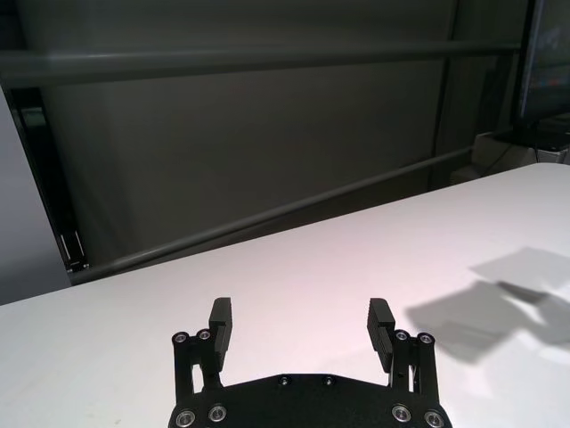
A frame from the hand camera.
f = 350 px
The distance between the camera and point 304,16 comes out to 922 millimetres.
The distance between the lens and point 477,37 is 1392 millimetres.
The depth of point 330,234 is 499 millimetres.
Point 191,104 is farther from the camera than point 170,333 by 483 millimetres.
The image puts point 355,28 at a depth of 1034 millimetres.
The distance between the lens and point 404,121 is 1314 millimetres.
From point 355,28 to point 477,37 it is 690 millimetres.
